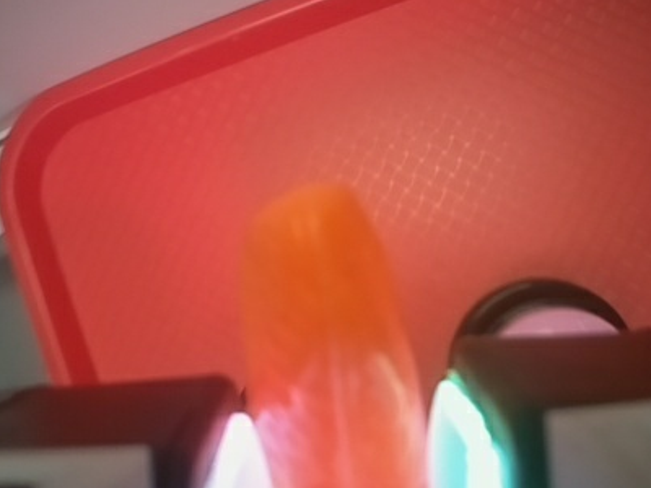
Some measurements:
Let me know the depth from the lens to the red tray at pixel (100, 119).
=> about 28.8 cm
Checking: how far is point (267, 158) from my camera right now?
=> about 27.7 cm
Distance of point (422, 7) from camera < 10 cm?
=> no
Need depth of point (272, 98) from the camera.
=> about 27.5 cm
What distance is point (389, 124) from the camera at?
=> about 26.8 cm
